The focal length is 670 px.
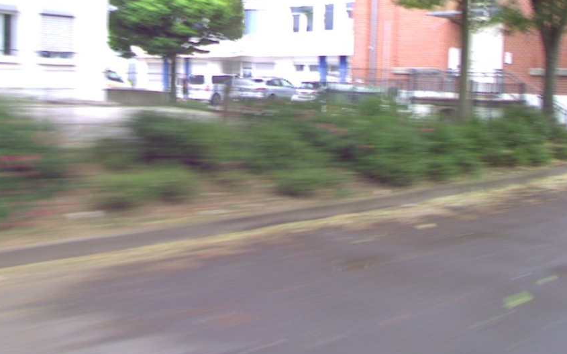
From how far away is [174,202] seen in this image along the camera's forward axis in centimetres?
681

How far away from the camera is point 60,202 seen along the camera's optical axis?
6.00 metres

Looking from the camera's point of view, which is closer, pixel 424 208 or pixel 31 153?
pixel 31 153

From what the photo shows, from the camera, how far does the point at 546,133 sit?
1505 centimetres

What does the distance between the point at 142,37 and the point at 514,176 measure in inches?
665

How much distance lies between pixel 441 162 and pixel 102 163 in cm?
514

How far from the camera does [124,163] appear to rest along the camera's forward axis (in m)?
7.62

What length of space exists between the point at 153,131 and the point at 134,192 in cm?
149

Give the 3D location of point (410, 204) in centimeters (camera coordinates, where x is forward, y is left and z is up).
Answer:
(890, -157, -32)

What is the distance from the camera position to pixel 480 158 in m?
11.4

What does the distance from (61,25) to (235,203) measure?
16.5 meters

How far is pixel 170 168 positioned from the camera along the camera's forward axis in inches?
279

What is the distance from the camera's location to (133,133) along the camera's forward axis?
7590 millimetres

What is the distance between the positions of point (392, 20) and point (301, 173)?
19060mm

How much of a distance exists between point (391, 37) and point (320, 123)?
58.0ft

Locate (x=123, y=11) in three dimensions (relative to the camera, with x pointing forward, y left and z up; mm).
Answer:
(24010, 5962, 5960)

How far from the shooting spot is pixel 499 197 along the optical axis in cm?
1001

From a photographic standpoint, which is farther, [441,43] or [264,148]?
[441,43]

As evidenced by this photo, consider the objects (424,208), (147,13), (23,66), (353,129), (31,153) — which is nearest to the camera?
(31,153)

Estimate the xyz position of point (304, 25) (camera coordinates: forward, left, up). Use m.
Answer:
(41.23, -1.25, 8.99)

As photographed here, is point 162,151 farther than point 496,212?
No

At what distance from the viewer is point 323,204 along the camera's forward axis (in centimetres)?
776

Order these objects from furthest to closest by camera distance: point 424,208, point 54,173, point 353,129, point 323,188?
point 353,129, point 424,208, point 323,188, point 54,173
